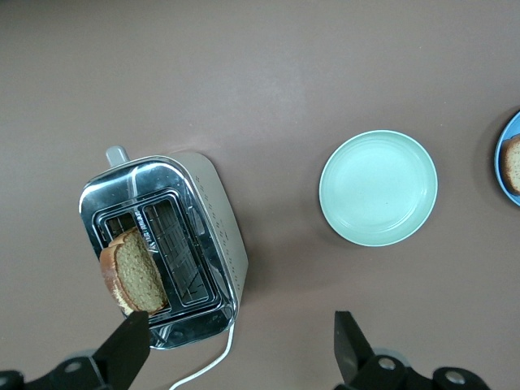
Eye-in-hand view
Operator: Want the toaster closer to the image centre? Push it from which side, right or left? Format: JSON
Robot: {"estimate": "left"}
Operator: Of the two sideways gaps around the toaster, is the gap to the left border the smaller one? Format: JSON
Robot: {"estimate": "yes"}
